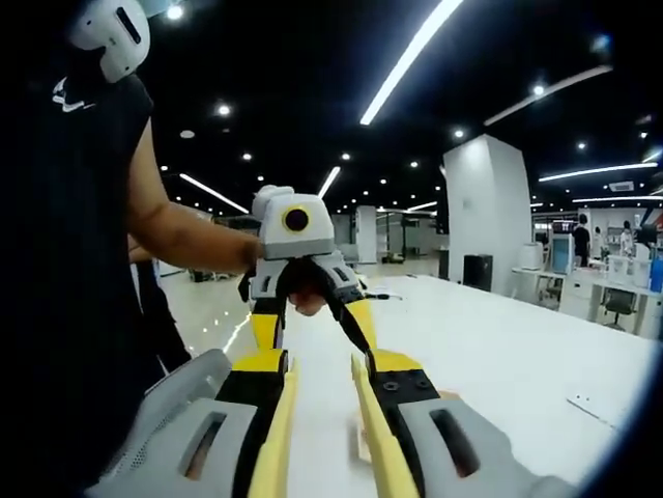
Q: Is point <507, 270> further back in the scene than point <309, 247>? Write 1 for yes and 0 for no.
A: 1
Q: Who's farther from the camera here, point <362, 331> or point <415, 176>?
A: I think point <415, 176>.
Q: In the actual world, point <309, 247> is how far from point <410, 228>?
A: I get 6.0 m.
Q: Measure point <231, 247> to point <356, 165>, straight line.
A: Looks like 4.5 m.
Q: Can you tell how far point <356, 165> is from the camera?
A: Estimated at 4.3 m.
Q: If you measured from the camera, how much farther would point <410, 228> be than point <231, 247>?
A: 5.4 m.
Q: Please compute the straight-line distance between point <507, 270> and point <415, 176>.
A: Straight line: 3.2 m.
